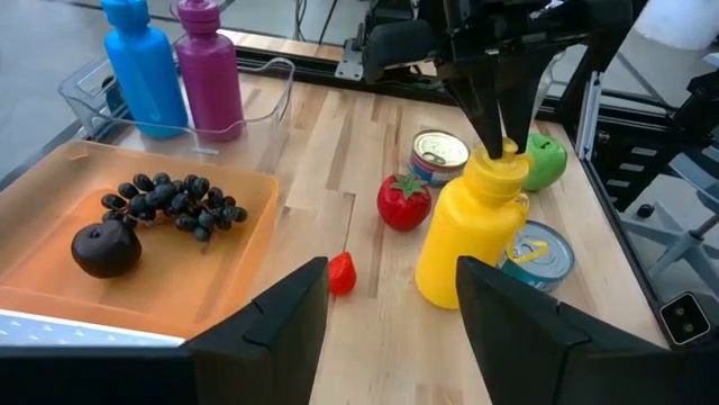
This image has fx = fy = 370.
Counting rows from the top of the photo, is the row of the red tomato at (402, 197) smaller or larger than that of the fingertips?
The row number is smaller for the red tomato at (402, 197).
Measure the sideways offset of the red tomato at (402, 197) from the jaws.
3.5 centimeters right, more or less.
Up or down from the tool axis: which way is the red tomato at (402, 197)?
To aim directly at the red tomato at (402, 197), the end effector must shift, in its own frame, down.
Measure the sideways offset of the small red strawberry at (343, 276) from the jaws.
3.1 centimeters left, more or less.
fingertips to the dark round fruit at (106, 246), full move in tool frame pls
It's 25.5 centimeters left, 9.8 centimeters down and 21.1 centimeters forward in the gripper's frame.
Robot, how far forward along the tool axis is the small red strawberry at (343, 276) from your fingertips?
About 22.6 centimeters.
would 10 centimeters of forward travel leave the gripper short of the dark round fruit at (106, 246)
Yes.
